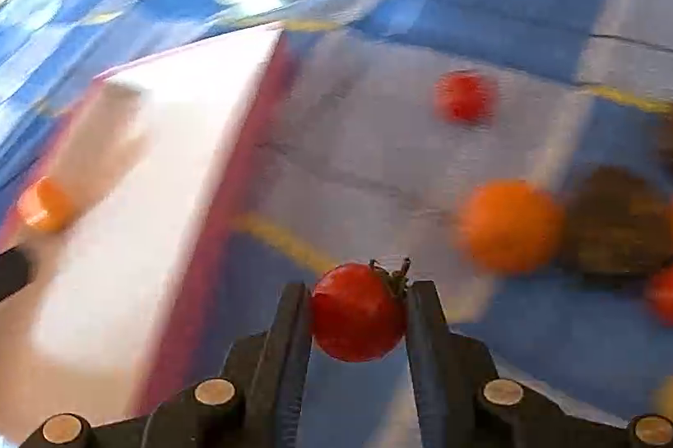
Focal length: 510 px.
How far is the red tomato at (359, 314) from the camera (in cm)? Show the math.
Physical span ≈ 2.4 cm
Edge pixels: (359, 263), (359, 362)
Span in the image = 362 - 263 = 99 px
Distance from the camera = focal length * physical span / span in the image = 510 * 2.4 / 99 = 12.4 cm
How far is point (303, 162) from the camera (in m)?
0.280
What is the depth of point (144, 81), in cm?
39.6
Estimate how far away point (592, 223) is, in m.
0.183
